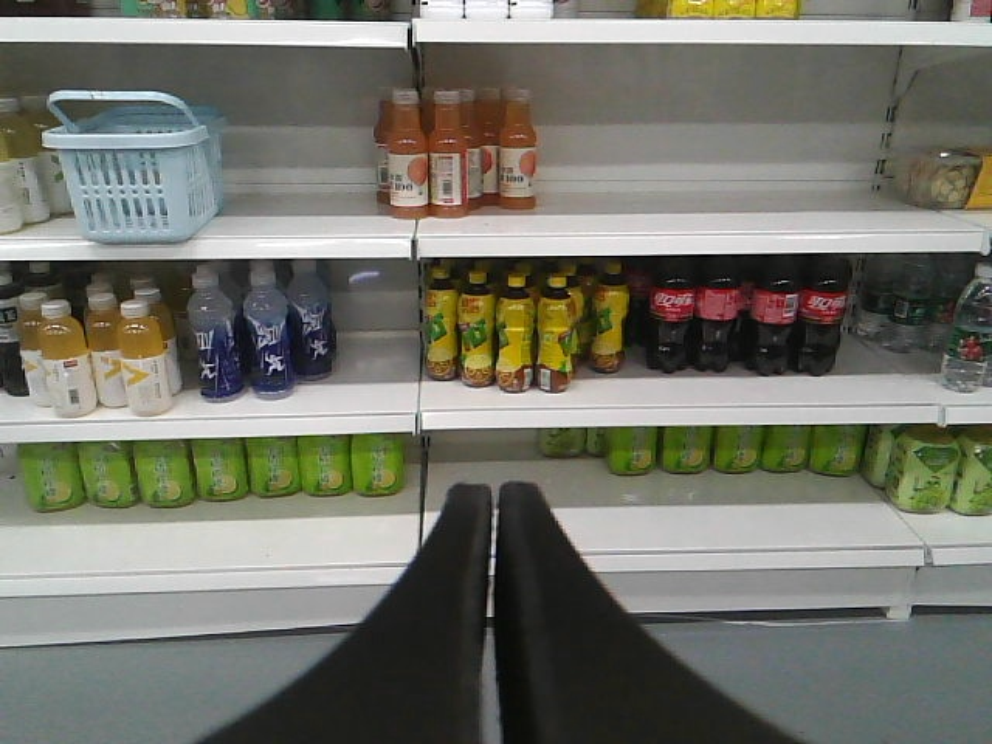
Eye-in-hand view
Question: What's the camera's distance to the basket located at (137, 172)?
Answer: 1055 mm

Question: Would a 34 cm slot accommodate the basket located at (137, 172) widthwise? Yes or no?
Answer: yes

